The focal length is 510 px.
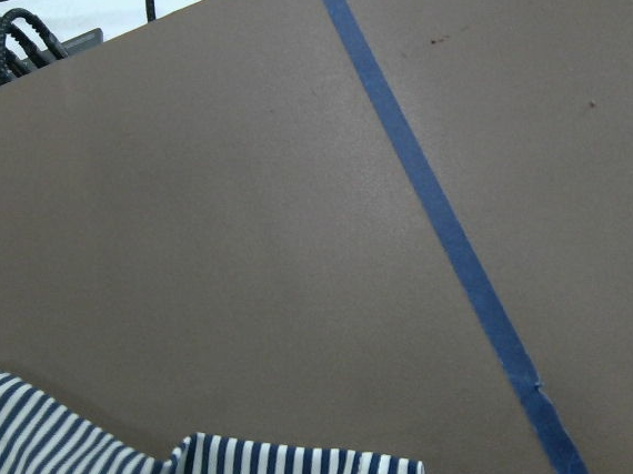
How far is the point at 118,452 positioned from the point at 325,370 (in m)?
0.081

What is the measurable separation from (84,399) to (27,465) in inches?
1.15

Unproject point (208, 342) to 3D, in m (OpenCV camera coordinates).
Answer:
(-0.043, 0.042, 0.205)

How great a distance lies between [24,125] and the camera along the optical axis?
25.4 centimetres

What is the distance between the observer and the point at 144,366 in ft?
0.675

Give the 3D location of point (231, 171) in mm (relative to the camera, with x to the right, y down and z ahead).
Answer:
(-38, -29, 228)

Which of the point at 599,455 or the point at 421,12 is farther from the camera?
the point at 421,12

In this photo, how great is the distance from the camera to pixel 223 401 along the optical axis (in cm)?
19.7

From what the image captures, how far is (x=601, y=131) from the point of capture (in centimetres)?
20.9

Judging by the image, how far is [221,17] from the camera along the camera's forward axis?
10.13 inches

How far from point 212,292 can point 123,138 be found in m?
0.090

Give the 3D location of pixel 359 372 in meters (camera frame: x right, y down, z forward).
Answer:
(0.016, 0.051, 0.192)

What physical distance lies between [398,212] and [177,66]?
0.434ft

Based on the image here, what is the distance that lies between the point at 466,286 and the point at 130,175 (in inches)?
6.11

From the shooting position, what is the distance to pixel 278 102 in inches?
9.30

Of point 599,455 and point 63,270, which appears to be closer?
point 599,455

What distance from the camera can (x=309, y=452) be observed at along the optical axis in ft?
0.608

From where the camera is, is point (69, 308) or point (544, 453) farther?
point (69, 308)

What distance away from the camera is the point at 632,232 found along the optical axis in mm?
194

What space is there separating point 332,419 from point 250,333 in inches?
1.79

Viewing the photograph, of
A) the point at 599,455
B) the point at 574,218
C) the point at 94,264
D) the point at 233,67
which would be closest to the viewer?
the point at 599,455

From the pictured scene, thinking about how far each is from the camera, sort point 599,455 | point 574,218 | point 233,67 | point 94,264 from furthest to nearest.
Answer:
point 233,67 → point 94,264 → point 574,218 → point 599,455

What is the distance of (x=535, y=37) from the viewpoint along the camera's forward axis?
0.746ft
